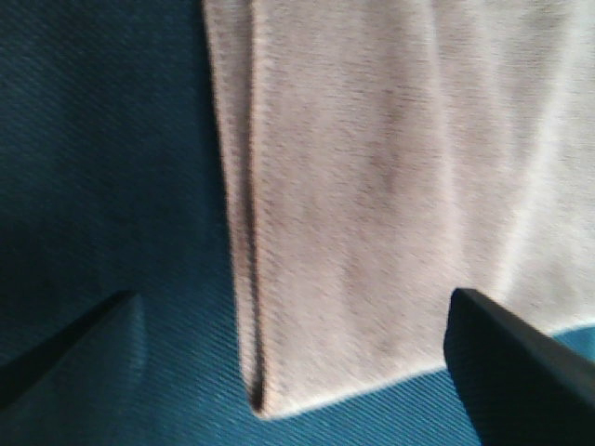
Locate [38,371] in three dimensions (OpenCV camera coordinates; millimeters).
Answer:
(-44, 29, 79)

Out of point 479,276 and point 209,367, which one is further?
point 479,276

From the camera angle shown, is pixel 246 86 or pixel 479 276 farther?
pixel 479 276

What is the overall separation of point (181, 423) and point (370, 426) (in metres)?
0.07

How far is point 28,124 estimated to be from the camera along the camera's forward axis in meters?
0.12

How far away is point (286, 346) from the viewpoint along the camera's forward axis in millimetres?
154

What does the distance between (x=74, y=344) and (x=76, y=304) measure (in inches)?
1.67

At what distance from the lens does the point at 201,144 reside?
5.16 inches

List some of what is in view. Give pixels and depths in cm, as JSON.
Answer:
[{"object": "towel", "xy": [372, 186], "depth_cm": 15.6}]

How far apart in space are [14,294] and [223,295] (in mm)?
55

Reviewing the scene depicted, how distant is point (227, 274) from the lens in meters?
0.14

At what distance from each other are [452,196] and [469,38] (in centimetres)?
5.5

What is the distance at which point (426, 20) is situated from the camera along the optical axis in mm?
150

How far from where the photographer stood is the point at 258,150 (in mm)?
138

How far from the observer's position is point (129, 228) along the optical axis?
128 mm

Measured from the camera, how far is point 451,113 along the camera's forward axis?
6.36 inches

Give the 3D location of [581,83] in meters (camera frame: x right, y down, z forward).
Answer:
(0.112, -0.047, 0.181)

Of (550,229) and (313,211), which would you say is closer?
(313,211)
